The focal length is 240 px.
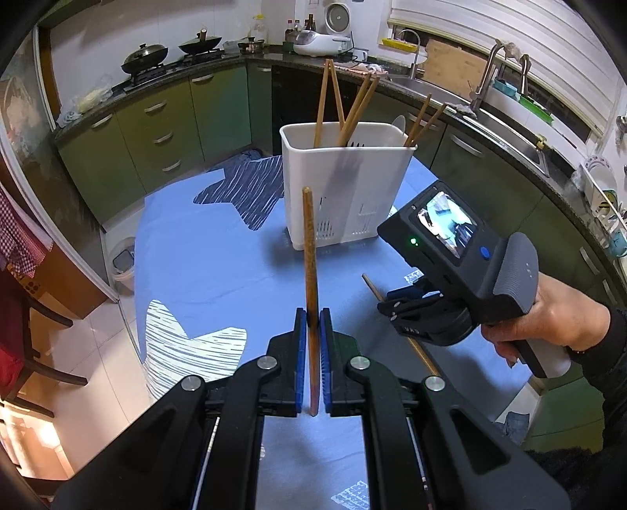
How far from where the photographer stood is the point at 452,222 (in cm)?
15.9

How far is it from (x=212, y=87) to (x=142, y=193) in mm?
833

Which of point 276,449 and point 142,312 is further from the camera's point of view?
point 142,312

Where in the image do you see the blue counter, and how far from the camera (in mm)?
(219, 270), 308 mm

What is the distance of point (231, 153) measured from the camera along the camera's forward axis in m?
1.637

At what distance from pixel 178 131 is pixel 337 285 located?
1487 millimetres

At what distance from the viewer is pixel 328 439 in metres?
0.196

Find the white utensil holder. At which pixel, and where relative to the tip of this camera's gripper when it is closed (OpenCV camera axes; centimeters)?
(345, 189), offset (3.7, -10.8, 12.3)

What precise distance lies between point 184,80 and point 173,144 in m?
0.429

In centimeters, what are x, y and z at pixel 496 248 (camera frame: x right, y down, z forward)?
(14.5, -0.7, 14.8)

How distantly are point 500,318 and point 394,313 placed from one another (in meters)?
0.118

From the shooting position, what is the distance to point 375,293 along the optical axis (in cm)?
30.0

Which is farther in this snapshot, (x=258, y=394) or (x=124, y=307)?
(x=124, y=307)

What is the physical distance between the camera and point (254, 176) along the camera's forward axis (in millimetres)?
429

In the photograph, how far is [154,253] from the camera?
318 millimetres

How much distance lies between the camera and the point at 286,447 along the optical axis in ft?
0.617

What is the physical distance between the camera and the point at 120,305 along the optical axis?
0.956 meters

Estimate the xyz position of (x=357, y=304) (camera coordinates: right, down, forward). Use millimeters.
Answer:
(57, 58, 291)

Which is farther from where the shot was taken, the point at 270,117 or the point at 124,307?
the point at 270,117
